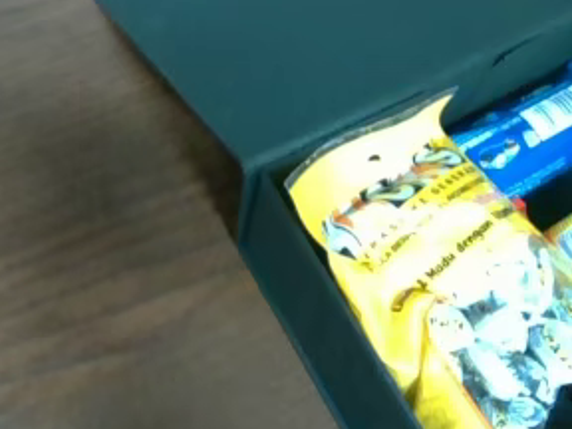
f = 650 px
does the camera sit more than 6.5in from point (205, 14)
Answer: Yes.
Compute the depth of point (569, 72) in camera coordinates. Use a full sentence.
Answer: The range from the camera to point (569, 72) is 32.2cm.
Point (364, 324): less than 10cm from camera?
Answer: No.
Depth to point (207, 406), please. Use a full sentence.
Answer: Measured from the camera, point (207, 406) is 28.5cm away.
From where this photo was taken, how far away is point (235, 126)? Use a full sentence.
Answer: From the viewpoint of this photo, point (235, 126) is 25.1cm away.
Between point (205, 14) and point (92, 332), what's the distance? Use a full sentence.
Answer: From point (205, 14) to point (92, 332) it is 16.3cm.
